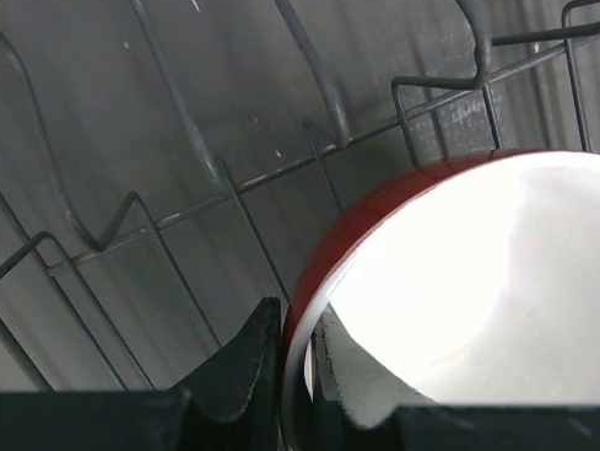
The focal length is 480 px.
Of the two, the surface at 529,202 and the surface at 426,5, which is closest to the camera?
surface at 529,202
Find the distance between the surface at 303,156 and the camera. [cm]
18.4
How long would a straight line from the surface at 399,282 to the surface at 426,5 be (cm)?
9.8
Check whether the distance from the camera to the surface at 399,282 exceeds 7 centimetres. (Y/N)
Y
